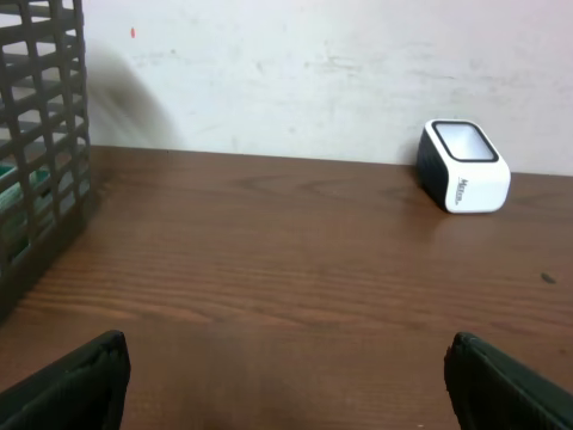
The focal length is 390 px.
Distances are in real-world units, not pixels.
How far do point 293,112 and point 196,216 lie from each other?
0.236 m

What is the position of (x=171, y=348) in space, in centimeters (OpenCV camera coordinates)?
(-8.8, 10.2, 29.5)

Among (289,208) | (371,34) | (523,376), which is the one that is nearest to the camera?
(523,376)

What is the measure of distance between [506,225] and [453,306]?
19.6 cm

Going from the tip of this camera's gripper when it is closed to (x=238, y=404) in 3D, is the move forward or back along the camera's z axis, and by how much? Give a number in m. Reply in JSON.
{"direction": "forward", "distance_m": 0.165}

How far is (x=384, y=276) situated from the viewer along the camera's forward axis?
1.268 feet

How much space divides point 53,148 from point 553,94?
654 millimetres

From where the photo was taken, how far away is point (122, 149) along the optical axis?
605mm

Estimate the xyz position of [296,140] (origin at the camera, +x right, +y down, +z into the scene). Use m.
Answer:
(0.016, -0.117, 0.611)

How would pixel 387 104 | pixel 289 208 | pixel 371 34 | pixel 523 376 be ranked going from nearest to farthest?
pixel 523 376 → pixel 289 208 → pixel 371 34 → pixel 387 104

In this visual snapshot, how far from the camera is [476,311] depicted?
0.352 meters

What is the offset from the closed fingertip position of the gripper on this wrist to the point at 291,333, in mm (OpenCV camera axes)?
(6, 63, 220)

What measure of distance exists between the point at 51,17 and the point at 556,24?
605 millimetres

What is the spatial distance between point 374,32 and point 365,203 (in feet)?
0.778

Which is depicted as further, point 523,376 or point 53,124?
point 53,124

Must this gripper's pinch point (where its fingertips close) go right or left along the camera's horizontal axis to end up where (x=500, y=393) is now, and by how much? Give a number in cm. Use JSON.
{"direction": "right", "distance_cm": 4.2}

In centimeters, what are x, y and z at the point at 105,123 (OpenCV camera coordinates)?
(-28.1, -14.2, 59.9)

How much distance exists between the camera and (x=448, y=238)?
0.453 meters

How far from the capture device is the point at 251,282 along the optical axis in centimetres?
36.4

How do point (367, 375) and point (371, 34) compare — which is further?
point (371, 34)

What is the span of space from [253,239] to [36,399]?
361mm

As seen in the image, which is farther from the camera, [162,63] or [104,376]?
[162,63]

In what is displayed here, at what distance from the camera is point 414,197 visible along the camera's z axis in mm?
532

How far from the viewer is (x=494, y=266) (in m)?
0.411

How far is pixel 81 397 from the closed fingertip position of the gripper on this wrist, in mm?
44

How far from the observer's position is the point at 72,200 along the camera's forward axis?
1.263 ft

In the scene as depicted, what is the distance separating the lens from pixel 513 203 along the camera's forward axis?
0.539 metres
